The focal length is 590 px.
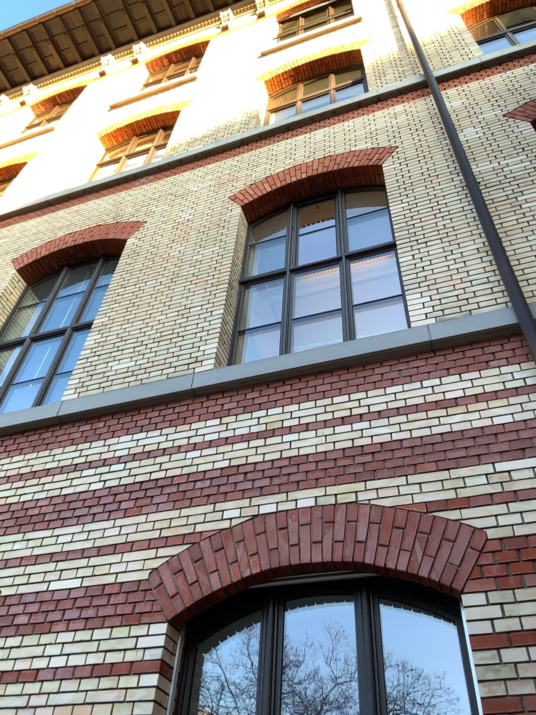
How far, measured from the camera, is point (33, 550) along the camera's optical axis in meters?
4.30

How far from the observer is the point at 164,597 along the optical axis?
3697mm

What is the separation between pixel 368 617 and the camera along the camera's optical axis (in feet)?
11.0

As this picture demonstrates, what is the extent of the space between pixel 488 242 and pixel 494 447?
194 centimetres

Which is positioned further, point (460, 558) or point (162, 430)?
point (162, 430)

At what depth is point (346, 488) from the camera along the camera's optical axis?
380 cm

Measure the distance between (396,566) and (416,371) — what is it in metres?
1.49

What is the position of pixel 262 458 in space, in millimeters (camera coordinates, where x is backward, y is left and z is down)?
(-4230, 32, 765)

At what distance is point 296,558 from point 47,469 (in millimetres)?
2376

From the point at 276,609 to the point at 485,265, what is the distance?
3039mm

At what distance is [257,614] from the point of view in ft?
12.3

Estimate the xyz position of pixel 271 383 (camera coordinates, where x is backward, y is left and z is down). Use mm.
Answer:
(-4742, -31, 256)

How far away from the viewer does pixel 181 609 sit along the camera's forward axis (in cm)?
365

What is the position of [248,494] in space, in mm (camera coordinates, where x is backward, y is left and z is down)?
(-4027, 125, 974)

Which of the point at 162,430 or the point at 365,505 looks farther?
the point at 162,430

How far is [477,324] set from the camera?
14.1 feet

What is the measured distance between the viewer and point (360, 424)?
4.15 m

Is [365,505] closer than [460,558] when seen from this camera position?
No

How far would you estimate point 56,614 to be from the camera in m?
3.83

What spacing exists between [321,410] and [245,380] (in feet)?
2.53

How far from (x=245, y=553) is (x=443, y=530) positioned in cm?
121

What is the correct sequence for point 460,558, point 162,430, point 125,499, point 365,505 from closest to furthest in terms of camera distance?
1. point 460,558
2. point 365,505
3. point 125,499
4. point 162,430

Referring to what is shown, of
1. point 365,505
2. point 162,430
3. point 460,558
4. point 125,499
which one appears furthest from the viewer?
point 162,430
